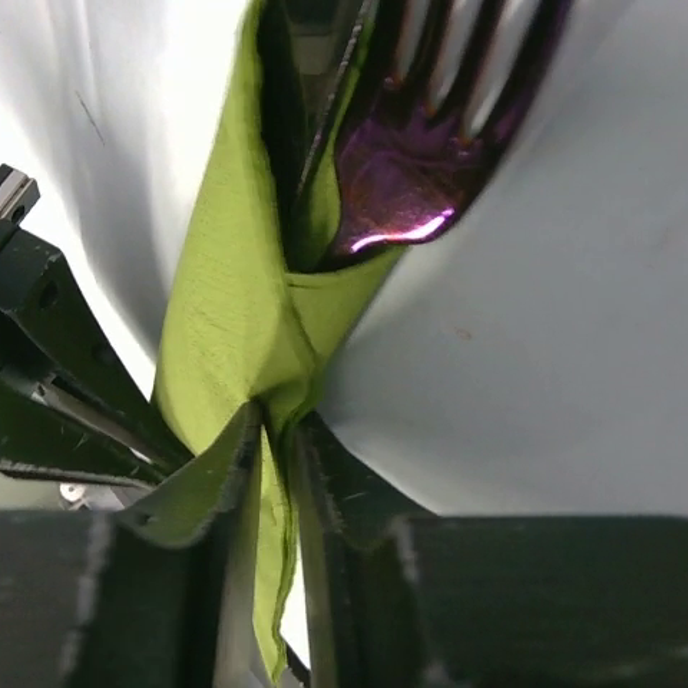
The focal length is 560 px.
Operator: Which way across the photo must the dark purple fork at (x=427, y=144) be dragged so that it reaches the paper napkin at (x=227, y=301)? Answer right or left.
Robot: left
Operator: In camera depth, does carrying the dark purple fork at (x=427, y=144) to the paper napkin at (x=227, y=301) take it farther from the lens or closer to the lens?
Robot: farther
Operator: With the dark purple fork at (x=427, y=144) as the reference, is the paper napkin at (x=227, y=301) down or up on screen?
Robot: down
